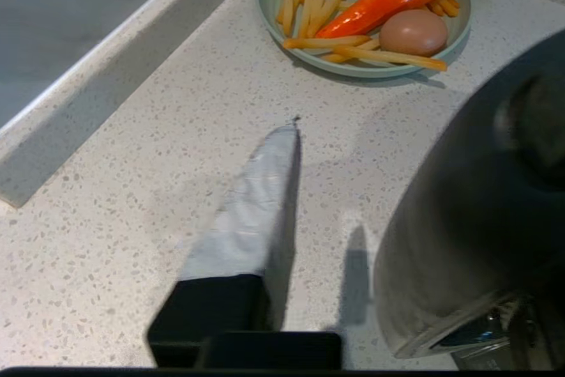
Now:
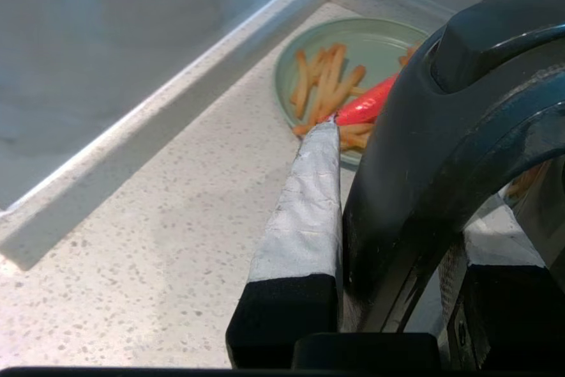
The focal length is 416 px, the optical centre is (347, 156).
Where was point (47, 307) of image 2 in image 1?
[46, 240]
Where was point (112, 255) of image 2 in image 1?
[107, 186]
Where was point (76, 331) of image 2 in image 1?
[79, 260]
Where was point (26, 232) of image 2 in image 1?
[11, 164]
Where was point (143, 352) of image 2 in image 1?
[152, 274]
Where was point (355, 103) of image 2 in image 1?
[344, 15]
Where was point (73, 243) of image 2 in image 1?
[65, 178]
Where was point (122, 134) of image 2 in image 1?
[101, 60]
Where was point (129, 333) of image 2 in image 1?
[135, 258]
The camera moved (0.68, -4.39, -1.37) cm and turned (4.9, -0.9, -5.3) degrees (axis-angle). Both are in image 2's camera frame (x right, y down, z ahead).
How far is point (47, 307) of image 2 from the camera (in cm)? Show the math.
Same point in image 1: (46, 240)
Lens distortion: small
With the camera's turn undone = (46, 240) rotated by (-4.9, 0.9, 5.3) degrees = (42, 248)
Disparity in y = 248 − 307 = -59 px
Pixels from centre = 248 − 156 = 92 px
Depth = (focal length × move down − pixels from centre × move ahead) / disparity = (416 × (-4.39) − 92 × (-1.37)) / (-59) = (-1826.24 − (-126.04)) / (-59) = -1700.2 / (-59) = 28.8 cm
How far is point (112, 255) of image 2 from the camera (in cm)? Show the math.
Same point in image 1: (107, 186)
Lens distortion: small
With the camera's turn undone = (107, 186) rotated by (-4.9, 0.9, 5.3) degrees = (110, 200)
Disparity in y = 200 − 255 = -55 px
Pixels from centre = 200 − 156 = 44 px
Depth = (focal length × move down − pixels from centre × move ahead) / disparity = (416 × (-4.39) − 44 × (-1.37)) / (-55) = (-1826.24 − (-60.28)) / (-55) = -1765.96 / (-55) = 32.1 cm
